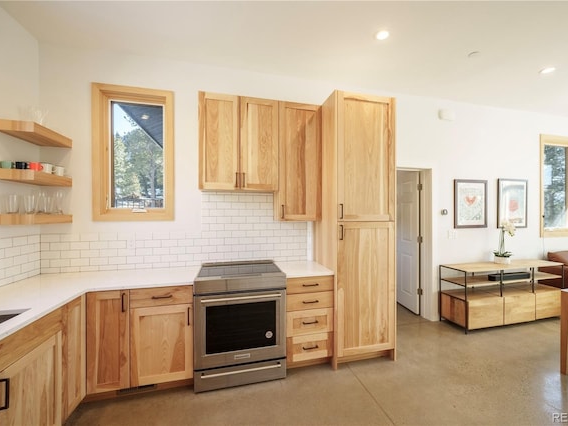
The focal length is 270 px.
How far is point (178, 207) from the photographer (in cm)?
279

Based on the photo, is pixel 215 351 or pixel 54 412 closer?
pixel 54 412

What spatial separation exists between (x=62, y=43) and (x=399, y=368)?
14.0 feet

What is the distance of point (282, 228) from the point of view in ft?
9.93

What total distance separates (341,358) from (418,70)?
10.1ft

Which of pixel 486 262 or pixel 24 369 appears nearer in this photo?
pixel 24 369

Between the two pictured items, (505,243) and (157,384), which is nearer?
(157,384)

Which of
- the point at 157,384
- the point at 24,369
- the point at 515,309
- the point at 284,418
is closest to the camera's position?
the point at 24,369

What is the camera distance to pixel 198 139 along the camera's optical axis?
2763mm

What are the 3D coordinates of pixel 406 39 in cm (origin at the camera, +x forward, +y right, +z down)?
(232, 107, -152)

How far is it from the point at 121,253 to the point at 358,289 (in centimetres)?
227

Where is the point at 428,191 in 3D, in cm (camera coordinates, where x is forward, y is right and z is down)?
(361, 197, -29)

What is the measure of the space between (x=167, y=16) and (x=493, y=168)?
14.5ft

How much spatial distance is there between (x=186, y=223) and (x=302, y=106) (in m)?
1.67

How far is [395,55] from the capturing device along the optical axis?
2.58 m

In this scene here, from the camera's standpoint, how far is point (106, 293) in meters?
2.12

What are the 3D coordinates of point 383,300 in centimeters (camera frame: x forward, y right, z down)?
(260, 97, 85)

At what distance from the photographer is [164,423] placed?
193 cm

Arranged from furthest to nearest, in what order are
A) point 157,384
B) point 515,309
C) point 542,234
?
1. point 542,234
2. point 515,309
3. point 157,384

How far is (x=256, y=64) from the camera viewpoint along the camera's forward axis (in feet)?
9.19

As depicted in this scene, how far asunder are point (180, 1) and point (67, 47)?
1365 millimetres

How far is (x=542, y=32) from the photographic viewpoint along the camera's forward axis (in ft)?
7.16

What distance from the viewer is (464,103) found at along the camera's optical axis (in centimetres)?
371
